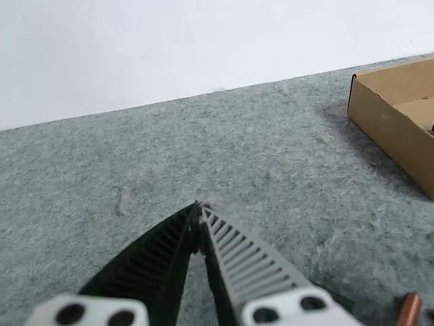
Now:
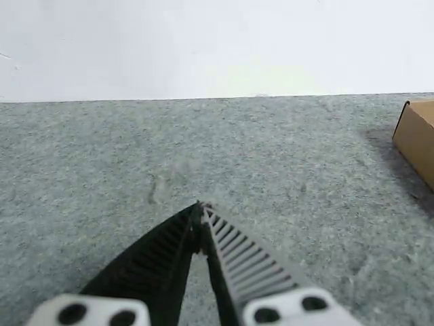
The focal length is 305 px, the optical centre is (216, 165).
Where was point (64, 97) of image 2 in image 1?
[20, 123]
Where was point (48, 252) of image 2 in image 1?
[18, 284]
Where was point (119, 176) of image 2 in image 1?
[83, 194]
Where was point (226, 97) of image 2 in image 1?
[185, 97]
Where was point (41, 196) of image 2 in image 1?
[5, 228]
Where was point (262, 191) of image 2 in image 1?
[228, 184]
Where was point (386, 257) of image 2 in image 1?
[351, 227]
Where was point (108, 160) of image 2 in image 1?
[72, 179]
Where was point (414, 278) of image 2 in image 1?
[379, 243]
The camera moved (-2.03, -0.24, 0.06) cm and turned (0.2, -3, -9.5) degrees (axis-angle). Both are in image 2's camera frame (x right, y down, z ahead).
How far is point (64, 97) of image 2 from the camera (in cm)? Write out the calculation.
In image 1: (20, 123)
Lens distortion: small
Corrected for the turn = (20, 123) rotated by (-0.2, 3, 9.5) degrees = (51, 96)
Disparity in x = 51 - 64 = -13 px
Pixels from centre = 51 - 216 = -165 px
Depth = (focal length × move right - pixels from centre × move ahead) / disparity = (305 × (-2.03) - (-165) × 0.06) / (-13) = (-619.15 - (-9.9)) / (-13) = -609.25 / (-13) = 46.9 cm
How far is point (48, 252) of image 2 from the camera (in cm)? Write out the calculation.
In image 1: (18, 284)
Lens distortion: small
Corrected for the turn = (18, 284) rotated by (-0.2, 3, 9.5) degrees = (23, 249)
Disparity in x = 23 - 48 = -25 px
Pixels from centre = 23 - 216 = -193 px
Depth = (focal length × move right - pixels from centre × move ahead) / disparity = (305 × (-2.03) - (-193) × 0.06) / (-25) = (-619.15 - (-11.58)) / (-25) = -607.57 / (-25) = 24.3 cm
